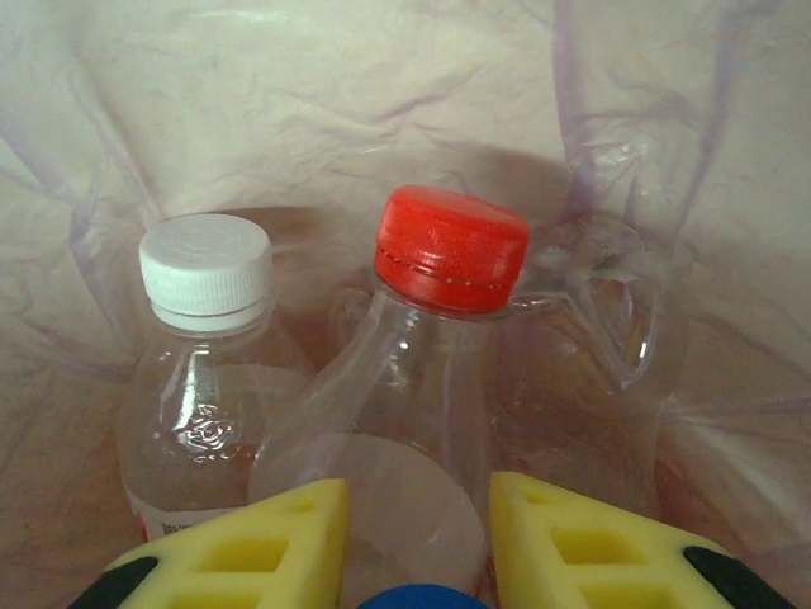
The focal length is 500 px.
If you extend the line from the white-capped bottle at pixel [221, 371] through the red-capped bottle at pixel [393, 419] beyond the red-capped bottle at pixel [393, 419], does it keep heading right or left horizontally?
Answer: right
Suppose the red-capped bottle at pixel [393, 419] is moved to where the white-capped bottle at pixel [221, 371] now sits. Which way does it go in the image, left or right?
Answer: left
